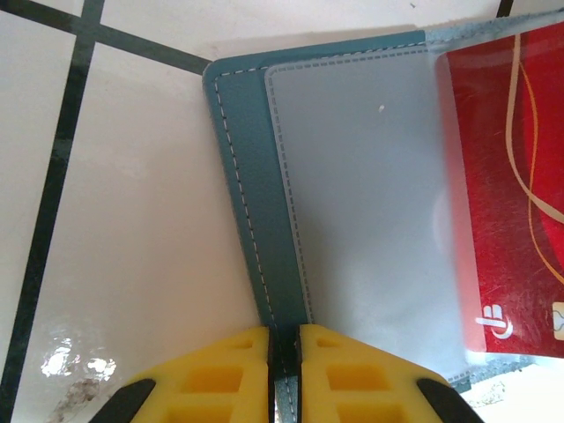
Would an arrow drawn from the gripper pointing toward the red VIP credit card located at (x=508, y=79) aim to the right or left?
Right.

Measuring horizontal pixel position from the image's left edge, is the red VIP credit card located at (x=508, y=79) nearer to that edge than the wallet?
No.

